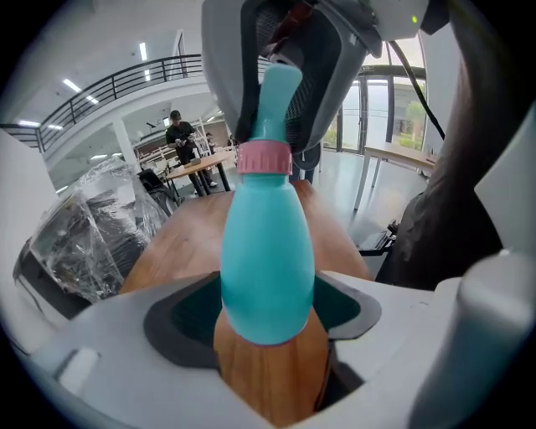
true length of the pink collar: 34 millimetres
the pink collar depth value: 73 millimetres
